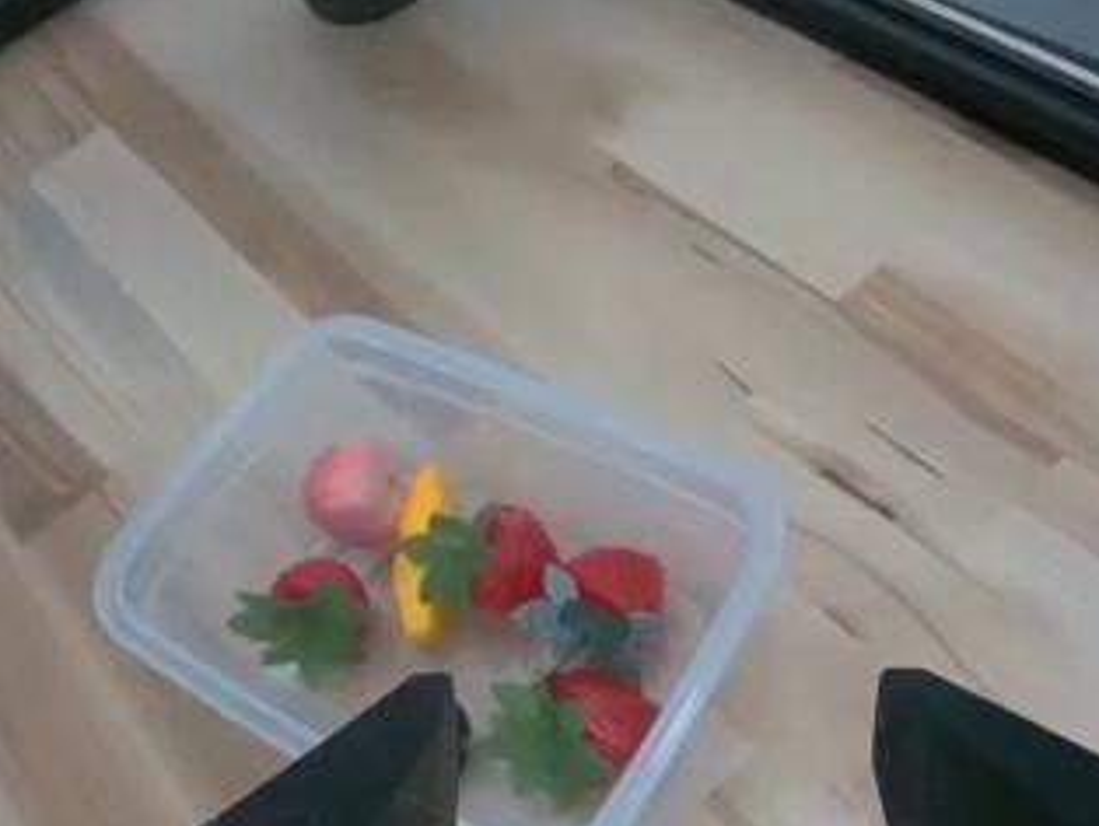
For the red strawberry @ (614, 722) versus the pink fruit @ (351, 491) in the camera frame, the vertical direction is down.
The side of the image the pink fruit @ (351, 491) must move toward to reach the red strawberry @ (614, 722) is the right.
